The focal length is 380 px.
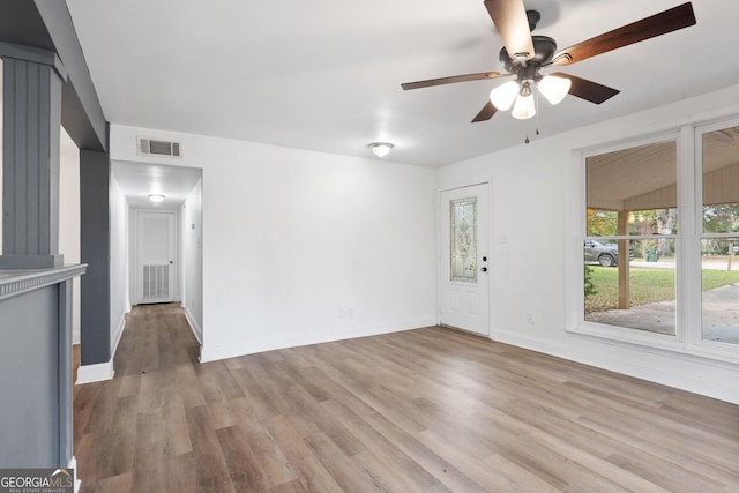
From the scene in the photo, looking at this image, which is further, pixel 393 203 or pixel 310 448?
pixel 393 203

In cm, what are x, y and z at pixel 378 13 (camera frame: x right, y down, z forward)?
(5, -124, 201)

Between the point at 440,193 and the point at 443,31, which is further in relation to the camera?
the point at 440,193

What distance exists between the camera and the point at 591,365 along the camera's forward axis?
3.86m

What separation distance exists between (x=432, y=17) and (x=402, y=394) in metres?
2.72

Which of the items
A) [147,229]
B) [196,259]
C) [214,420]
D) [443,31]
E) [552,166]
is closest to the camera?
[443,31]

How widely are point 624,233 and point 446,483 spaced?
3.18 m

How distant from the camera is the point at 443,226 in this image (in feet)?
19.1

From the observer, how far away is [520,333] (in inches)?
182

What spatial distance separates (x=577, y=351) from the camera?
401 centimetres

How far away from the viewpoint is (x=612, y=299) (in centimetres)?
395

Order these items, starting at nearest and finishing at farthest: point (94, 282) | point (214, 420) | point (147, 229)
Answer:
point (214, 420)
point (94, 282)
point (147, 229)

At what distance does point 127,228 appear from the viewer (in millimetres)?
7699

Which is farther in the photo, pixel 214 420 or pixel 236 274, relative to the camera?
pixel 236 274

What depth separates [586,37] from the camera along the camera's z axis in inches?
88.4

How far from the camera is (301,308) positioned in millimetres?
4750

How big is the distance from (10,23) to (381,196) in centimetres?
422

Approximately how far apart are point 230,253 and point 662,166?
4467 mm

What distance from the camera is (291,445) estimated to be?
2.38m

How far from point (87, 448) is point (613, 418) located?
11.5 ft

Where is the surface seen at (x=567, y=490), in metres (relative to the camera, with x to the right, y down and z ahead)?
(1.01, 1.24, 1.92)

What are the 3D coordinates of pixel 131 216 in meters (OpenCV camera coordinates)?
(-5.18, -0.65, 8.20)

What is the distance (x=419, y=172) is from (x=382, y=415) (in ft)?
12.7
